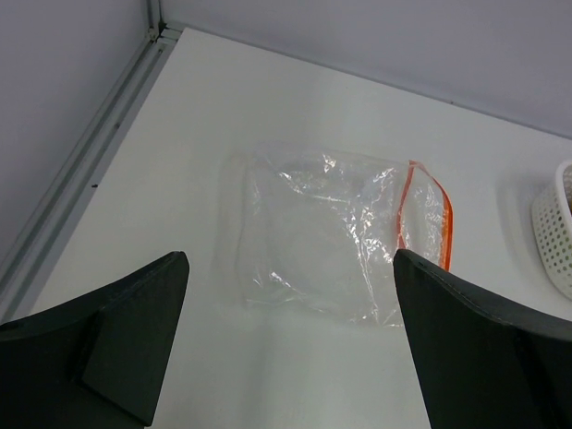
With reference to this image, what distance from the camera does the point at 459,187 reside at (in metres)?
0.606

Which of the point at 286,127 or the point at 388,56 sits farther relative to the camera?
the point at 388,56

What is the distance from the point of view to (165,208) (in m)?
0.474

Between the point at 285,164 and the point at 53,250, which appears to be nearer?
the point at 53,250

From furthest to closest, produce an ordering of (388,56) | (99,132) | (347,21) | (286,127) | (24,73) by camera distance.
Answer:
(388,56), (347,21), (286,127), (99,132), (24,73)

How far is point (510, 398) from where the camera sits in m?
0.070

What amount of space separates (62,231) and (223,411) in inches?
11.14

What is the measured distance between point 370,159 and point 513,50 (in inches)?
13.58

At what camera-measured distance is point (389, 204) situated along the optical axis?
55.5 centimetres

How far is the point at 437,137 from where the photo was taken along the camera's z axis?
66.3 cm

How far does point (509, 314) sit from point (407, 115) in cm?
65.3

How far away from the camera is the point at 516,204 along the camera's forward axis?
2.009ft

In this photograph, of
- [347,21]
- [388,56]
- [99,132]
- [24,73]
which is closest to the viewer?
[24,73]

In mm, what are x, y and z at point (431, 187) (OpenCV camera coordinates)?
(239, -44, 591)

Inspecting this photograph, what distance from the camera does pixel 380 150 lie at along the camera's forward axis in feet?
2.012

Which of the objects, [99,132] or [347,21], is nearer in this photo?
[99,132]

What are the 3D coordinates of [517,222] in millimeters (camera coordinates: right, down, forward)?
(384, 14, 591)

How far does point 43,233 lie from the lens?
43.3cm

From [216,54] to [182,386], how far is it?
1.808 feet

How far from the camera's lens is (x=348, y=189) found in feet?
1.818

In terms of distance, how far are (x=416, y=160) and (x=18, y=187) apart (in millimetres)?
583

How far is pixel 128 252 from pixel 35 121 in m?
0.199

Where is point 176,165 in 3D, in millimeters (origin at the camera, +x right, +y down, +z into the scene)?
(-155, -69, 512)
